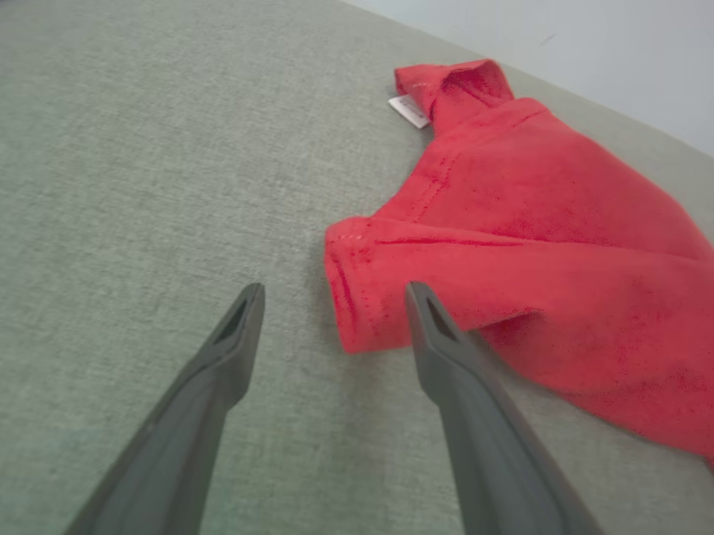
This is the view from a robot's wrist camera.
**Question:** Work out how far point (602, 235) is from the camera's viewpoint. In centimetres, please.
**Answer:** 16.3 cm

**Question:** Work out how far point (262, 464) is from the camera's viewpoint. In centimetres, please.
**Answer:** 11.2 cm

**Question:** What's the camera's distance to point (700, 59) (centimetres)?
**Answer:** 48.7 cm

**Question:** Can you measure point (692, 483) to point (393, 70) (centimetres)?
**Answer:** 26.9 cm

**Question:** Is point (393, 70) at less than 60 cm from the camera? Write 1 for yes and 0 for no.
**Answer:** 1

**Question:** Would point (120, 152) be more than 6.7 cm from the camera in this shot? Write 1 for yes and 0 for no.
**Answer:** 1

